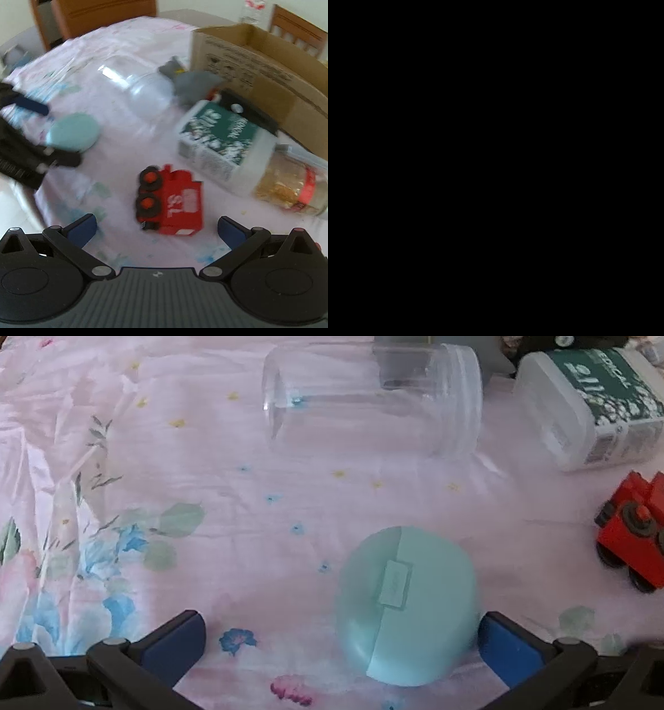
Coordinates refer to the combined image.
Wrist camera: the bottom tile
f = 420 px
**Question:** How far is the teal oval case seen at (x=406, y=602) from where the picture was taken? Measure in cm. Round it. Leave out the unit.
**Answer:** 13

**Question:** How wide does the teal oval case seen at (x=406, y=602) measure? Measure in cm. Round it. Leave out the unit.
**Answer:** 5

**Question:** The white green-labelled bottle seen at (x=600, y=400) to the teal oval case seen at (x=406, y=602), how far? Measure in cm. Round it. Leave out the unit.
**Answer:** 13

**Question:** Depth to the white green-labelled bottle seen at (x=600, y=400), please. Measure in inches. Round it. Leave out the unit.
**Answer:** 6

